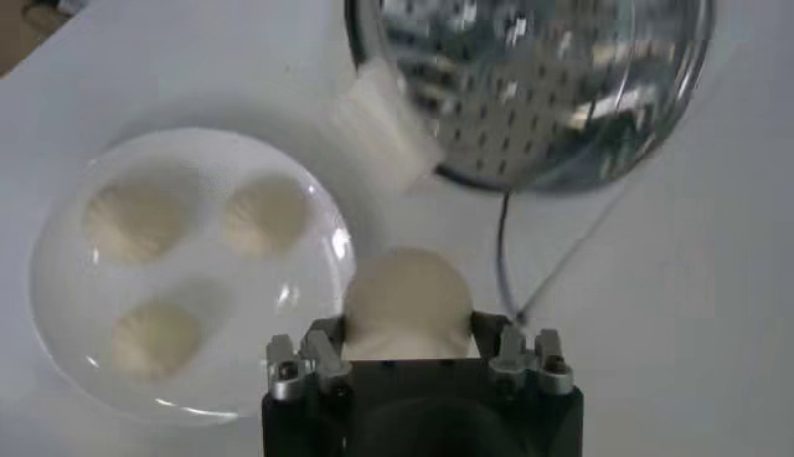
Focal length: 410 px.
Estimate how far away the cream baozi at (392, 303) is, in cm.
23.4
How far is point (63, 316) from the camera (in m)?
0.376
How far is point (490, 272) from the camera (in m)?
0.539
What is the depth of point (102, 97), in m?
0.382
